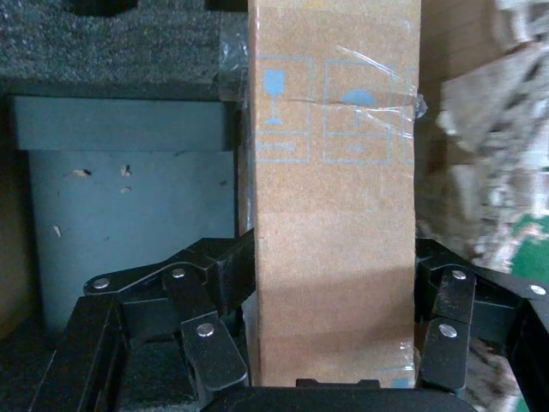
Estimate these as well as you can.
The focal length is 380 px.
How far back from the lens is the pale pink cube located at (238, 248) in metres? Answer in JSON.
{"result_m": null}
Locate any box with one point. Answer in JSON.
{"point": [329, 198]}
